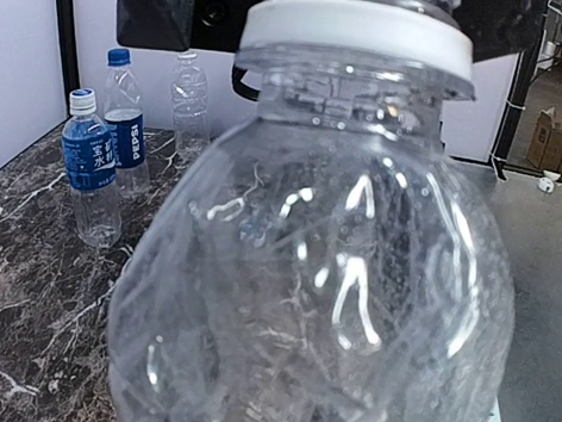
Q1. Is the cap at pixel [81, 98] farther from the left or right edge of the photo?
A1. Right

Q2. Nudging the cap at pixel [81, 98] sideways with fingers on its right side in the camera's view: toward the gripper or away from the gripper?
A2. Away from the gripper

